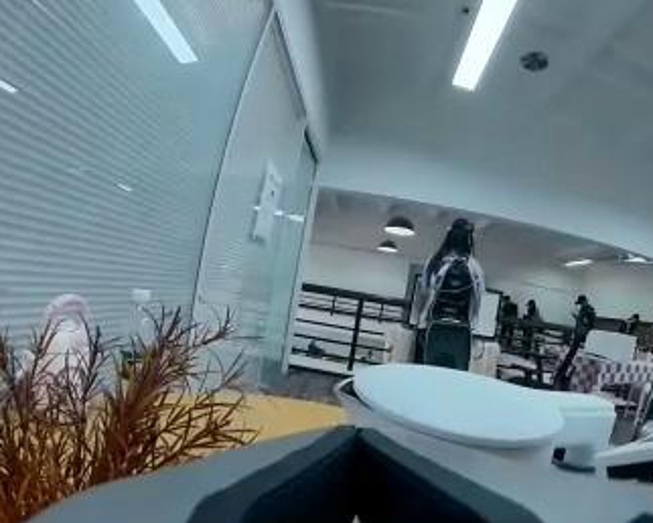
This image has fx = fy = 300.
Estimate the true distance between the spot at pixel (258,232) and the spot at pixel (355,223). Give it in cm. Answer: 327.1 centimeters or so.
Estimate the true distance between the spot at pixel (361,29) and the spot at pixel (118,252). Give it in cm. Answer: 304.9 centimeters or so.
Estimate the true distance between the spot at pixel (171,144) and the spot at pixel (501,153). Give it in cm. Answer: 362.8 centimeters or so.
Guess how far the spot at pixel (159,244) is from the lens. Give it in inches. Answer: The camera is 37.7 inches from the spot at pixel (159,244).
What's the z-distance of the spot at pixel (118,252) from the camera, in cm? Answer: Roughly 77.9 centimeters from the viewpoint.
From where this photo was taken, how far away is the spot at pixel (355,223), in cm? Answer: The depth is 497.3 centimeters.
